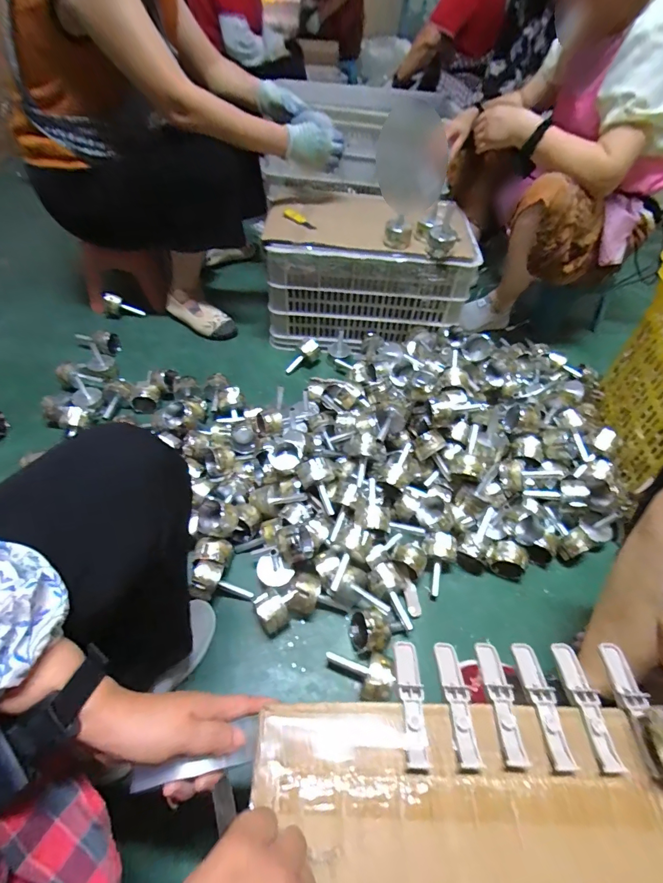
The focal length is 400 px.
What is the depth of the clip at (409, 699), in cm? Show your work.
Endpoints: (404, 641), (419, 772)
Actual size ≈ 11.6 cm
Size in the image = sqrt((419 - 404)^2 + (772 - 641)^2) = 132 px
Distance = focal length * actual size / size in the image = 400 * 11.6 / 132 = 35.2 cm
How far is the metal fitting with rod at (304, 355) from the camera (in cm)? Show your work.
Endpoints: (312, 338), (288, 375)
Actual size ≈ 11.7 cm
Size in the image = sqrt((312 - 288)^2 + (375 - 338)^2) = 44 px
Distance = focal length * actual size / size in the image = 400 * 11.7 / 44 = 106.4 cm
